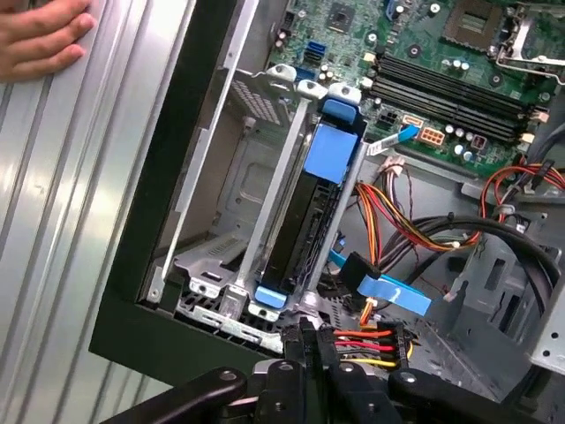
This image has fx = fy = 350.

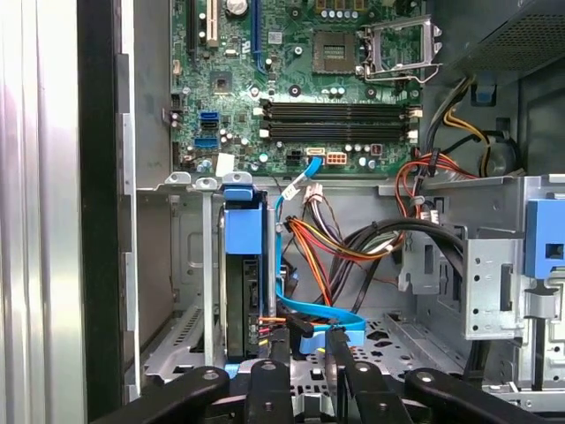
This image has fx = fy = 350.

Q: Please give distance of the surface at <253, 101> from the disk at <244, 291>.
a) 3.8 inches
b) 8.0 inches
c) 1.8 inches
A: b)
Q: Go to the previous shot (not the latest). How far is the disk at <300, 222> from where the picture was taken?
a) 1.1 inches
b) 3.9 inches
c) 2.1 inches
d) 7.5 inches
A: d)
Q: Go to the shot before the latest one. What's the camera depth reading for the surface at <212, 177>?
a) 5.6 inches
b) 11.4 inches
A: b)
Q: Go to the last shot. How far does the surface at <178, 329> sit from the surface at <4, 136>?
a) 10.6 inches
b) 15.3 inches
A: a)
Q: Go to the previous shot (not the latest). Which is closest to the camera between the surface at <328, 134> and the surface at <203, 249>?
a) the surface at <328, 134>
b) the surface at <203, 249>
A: a)
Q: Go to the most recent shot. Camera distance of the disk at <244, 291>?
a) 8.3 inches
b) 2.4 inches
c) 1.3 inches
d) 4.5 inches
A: a)
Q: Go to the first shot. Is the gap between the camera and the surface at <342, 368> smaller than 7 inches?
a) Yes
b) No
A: a)
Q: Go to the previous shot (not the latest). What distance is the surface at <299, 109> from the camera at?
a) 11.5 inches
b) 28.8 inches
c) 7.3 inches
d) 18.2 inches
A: c)
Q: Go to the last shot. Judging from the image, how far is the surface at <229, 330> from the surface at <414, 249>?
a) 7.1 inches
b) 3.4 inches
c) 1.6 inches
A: a)
